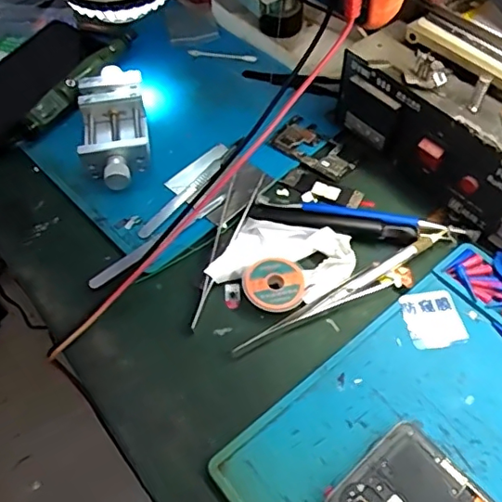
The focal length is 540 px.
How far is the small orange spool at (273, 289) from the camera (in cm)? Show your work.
Edge pixels: (241, 285), (305, 285)
True span ≈ 4.5 cm
Span in pixels = 305 − 241 = 64 px
Depth = focal length × true span / span in pixels = 540 × 4.5 / 64 = 38.0 cm
